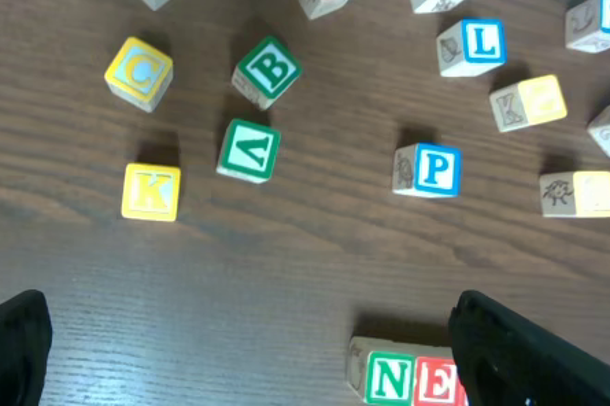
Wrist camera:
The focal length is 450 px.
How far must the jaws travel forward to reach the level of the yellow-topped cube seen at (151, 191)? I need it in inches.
5.7 inches

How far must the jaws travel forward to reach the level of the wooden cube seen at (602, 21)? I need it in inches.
9.8 inches

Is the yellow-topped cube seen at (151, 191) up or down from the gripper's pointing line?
down

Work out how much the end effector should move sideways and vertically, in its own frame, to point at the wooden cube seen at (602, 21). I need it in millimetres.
right 250 millimetres, up 23 millimetres

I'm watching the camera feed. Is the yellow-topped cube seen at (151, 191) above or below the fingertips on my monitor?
above

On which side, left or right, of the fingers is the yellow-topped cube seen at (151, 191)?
left

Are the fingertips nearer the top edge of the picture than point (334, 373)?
yes

